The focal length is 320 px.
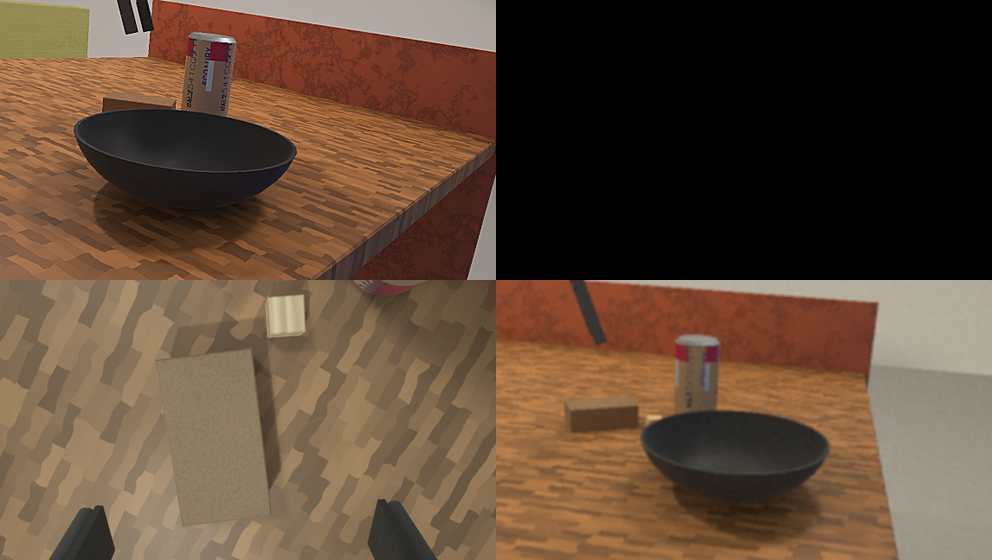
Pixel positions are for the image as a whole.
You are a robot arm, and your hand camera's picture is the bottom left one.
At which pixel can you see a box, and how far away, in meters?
(215,436), 0.166 meters

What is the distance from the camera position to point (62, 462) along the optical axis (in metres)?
0.197

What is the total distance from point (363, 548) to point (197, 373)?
0.509 ft

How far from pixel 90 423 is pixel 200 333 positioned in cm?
8.4

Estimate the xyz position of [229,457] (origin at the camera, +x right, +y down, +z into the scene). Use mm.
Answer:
(-10, 19, 168)

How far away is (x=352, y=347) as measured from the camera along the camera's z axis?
192 millimetres

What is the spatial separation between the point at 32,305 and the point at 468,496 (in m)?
0.288

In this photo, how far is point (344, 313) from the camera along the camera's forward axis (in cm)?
18.9

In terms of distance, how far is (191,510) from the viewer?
0.171 meters

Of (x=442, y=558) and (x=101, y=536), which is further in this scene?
(x=442, y=558)

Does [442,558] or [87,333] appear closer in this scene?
[87,333]

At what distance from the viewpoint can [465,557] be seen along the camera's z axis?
0.213m

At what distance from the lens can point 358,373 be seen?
194 millimetres

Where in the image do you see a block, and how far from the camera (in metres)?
(285, 315), 0.170 metres

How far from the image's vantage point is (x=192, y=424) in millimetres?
165

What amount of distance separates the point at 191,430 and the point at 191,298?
0.078 meters

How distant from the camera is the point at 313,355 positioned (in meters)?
0.192

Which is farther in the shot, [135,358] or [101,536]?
[135,358]

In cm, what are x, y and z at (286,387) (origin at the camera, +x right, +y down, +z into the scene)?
(2.3, -2.0, 19.5)
